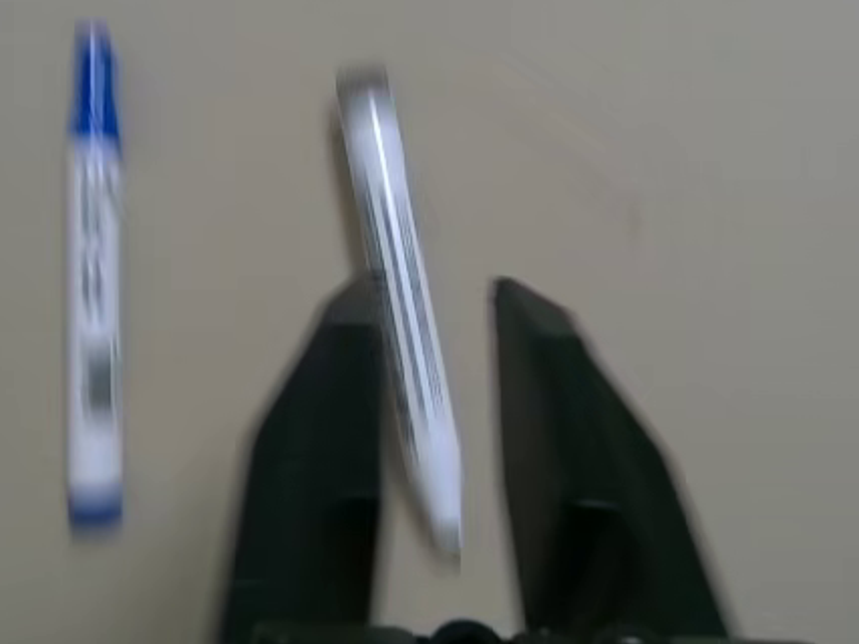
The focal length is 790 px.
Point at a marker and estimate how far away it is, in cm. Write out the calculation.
Location: (371, 127)
Edges: (360, 72), (450, 553)
Apparent size = √((450 - 360)² + (553 - 72)²) = 489 px
Physical size ≈ 12.9 cm
Depth = focal length · physical size / apparent size = 790 · 12.9 / 489 = 20.8 cm
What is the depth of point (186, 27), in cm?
22.8
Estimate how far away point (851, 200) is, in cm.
19.2
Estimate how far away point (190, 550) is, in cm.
21.0
